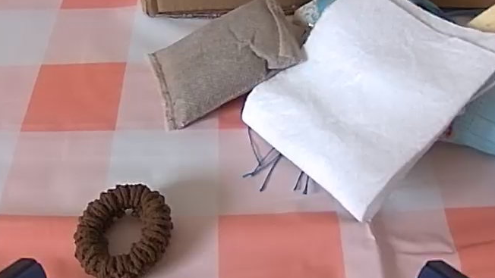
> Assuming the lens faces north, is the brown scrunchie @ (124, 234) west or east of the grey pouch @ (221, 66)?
west
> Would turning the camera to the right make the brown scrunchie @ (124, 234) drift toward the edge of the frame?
yes
